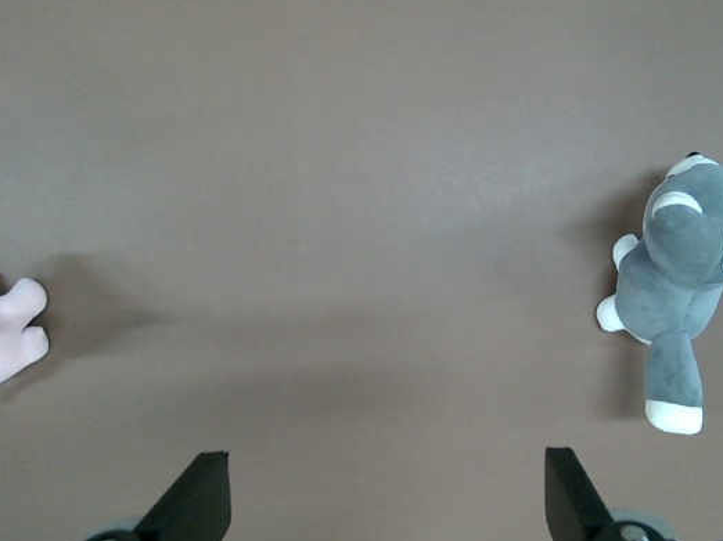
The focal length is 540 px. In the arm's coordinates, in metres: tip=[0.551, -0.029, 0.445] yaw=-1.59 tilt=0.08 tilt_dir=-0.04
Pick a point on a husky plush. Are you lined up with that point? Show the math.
Husky plush: pixel (713, 223)
Where the gripper would land: (409, 301)
Gap right in the image ~ 0.271 m
Gap up in the image ~ 0.080 m
Image right, in the arm's axes = (cos(yaw), sin(yaw)) = (cos(-1.59), sin(-1.59)) = (-0.019, -1.000)
Image up, in the arm's axes = (-sin(yaw), cos(yaw)) = (1.000, -0.019)
Move = gap right * image right + gap up * image up = 0.271 * (-0.019, -1.000) + 0.080 * (1.000, -0.019) = (0.075, -0.273) m
Goal = tip + move = (0.551, -0.029) + (0.075, -0.273) = (0.626, -0.302) m
Length of the move = sqrt(0.075**2 + (-0.273)**2) = 0.283 m
Lined up (within 0.02 m)? 0.283 >= 0.02, so no
